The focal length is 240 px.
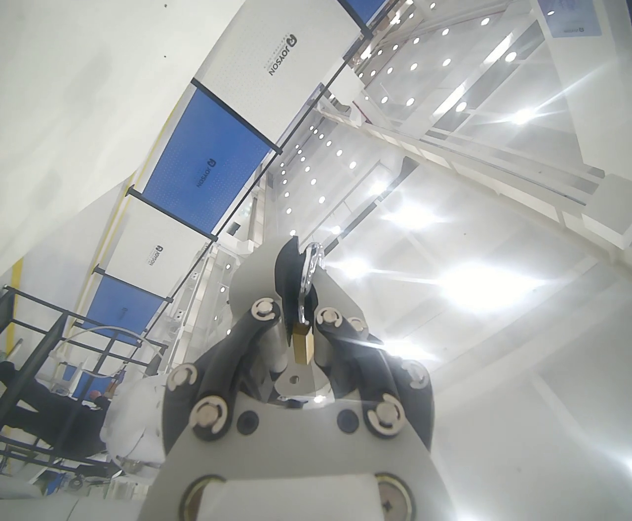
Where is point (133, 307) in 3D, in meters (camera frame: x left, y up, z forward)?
(3.058, -0.817, 4.040)

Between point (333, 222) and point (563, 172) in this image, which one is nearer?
point (563, 172)

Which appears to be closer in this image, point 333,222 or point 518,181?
point 518,181

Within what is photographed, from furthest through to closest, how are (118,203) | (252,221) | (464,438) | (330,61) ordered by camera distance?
1. (252,221)
2. (464,438)
3. (118,203)
4. (330,61)

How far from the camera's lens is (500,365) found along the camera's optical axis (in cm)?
422.4

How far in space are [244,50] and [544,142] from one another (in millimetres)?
4530

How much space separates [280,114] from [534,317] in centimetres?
532.5

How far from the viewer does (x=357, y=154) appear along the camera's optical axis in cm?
583.3

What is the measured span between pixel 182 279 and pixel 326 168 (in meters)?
4.48

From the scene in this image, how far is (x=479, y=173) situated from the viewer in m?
4.09

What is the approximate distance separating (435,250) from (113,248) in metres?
5.52

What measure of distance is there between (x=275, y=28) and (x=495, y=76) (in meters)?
4.43

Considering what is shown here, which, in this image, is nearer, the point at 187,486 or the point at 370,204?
the point at 187,486

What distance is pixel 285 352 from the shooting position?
10.0 centimetres

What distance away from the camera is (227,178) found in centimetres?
301.4

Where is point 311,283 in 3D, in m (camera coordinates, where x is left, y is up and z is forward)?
(-0.002, -0.011, 0.114)

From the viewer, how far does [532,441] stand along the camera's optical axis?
11.476 ft

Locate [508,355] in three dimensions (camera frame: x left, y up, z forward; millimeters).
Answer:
(-3750, -1775, 4185)

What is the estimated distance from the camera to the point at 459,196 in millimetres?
4520

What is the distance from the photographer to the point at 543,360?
3724 mm

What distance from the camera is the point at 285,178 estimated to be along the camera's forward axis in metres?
7.04

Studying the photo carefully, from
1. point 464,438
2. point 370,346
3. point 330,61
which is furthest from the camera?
point 464,438

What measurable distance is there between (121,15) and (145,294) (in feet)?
15.33
